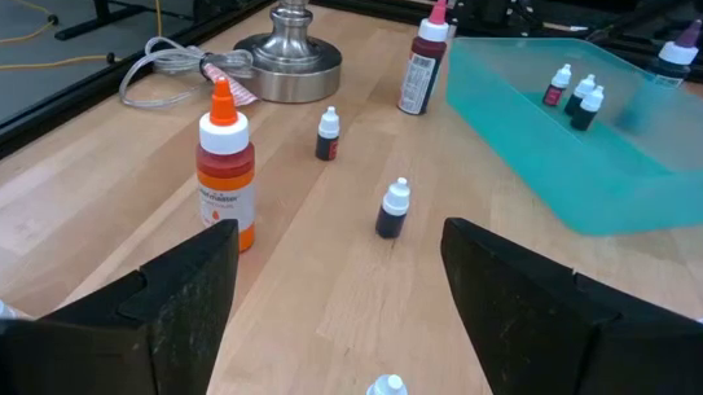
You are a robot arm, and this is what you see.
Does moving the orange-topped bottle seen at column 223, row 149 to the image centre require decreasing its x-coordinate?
no
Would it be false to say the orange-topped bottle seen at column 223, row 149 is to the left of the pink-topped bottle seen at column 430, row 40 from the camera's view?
no
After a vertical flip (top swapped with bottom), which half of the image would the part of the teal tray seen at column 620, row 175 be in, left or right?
right
